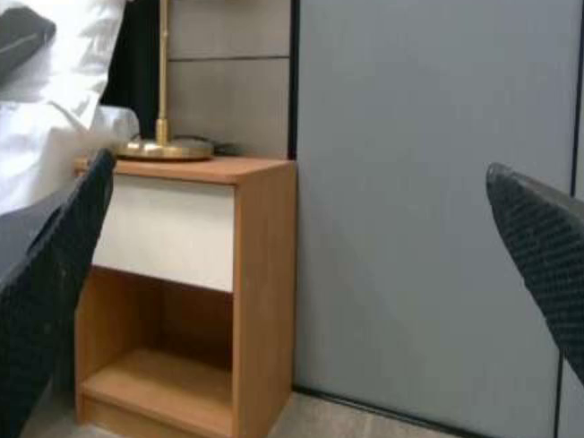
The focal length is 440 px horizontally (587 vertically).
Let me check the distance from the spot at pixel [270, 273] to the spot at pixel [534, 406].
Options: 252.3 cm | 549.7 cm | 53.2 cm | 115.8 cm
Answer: 53.2 cm
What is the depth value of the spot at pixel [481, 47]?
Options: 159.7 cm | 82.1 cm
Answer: 82.1 cm
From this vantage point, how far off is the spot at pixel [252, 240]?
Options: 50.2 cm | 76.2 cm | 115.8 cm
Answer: 76.2 cm
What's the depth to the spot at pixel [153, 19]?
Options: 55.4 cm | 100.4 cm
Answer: 100.4 cm
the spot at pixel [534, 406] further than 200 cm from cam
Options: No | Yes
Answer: No
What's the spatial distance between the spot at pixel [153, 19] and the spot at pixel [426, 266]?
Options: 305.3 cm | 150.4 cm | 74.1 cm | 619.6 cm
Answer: 74.1 cm
